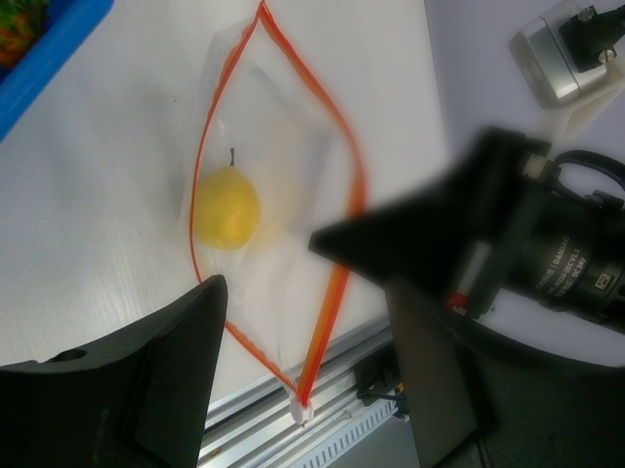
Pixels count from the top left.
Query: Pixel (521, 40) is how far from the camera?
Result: 18.0 cm.
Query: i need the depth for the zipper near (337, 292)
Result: 24.5 cm.
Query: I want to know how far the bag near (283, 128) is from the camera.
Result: 50.7 cm.
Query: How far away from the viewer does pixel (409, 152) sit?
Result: 66.1 cm.
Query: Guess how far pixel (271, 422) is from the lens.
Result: 49.4 cm.
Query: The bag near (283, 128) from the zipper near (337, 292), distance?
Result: 32.4 cm.
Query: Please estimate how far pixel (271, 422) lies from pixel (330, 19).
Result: 57.2 cm.
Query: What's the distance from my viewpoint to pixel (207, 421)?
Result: 44.5 cm.
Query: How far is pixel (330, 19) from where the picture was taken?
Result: 55.7 cm.
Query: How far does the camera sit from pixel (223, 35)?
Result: 45.7 cm.
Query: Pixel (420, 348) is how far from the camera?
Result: 10.7 cm.
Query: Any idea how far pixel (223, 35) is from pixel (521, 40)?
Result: 37.9 cm.
